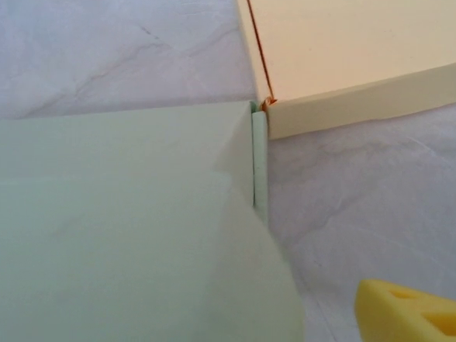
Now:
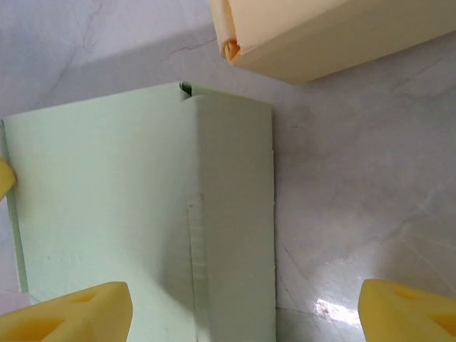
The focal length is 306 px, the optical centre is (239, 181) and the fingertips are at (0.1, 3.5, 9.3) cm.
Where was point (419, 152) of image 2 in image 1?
[332, 179]
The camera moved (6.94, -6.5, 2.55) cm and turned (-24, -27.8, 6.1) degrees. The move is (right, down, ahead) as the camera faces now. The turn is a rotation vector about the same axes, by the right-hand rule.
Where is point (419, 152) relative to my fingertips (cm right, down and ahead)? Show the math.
In image 1: (332, 179)
Lens distortion: small
Corrected for the turn = (332, 179) rotated by (24, 27.8, -6.1) degrees = (564, -16)
Disparity in y = -16 − 152 = -168 px
Pixels from centre = -16 − 181 = -197 px
Depth = (focal length × move down − pixels from centre × move ahead) ÷ disparity = (306 × (-6.5) − (-197) × 2.55) ÷ (-168) = (-1989 − (-502.35)) ÷ (-168) = -1486.65 ÷ (-168) = 8.8 cm
Right of the camera = (x − centre x) × depth ÷ focal length = (419 − 239) × 8.8 ÷ 306 = 5.2 cm
Down from the camera = (y − centre y) × depth ÷ focal length = (152 − 181) × 8.8 ÷ 306 = -0.8 cm
From the fingertips = (right, down, depth) − fingertips = (5.2, -0.8, 8.8) − (0.1, 3.5, 9.3) = (5.1, -4.3, -0.5) cm
If I closed now, would that point be between the fingertips? no
